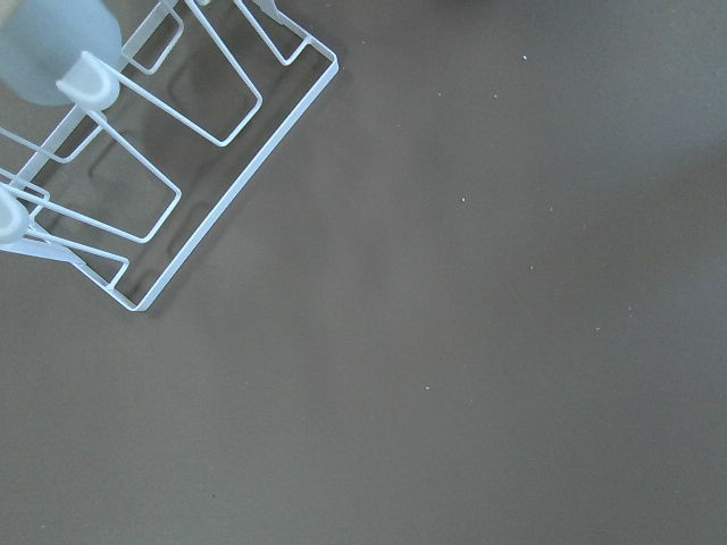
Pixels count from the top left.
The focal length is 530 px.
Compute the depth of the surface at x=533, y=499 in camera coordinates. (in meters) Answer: Maybe 0.347 m.
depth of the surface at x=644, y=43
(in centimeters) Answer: 36.8 cm or so.
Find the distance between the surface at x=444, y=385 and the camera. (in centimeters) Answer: That's 35.5 cm.
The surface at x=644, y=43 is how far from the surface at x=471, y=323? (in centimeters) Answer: Roughly 23.1 cm.
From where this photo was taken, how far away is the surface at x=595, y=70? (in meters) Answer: Somewhere near 0.368 m.
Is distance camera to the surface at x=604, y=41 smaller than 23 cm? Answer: No.
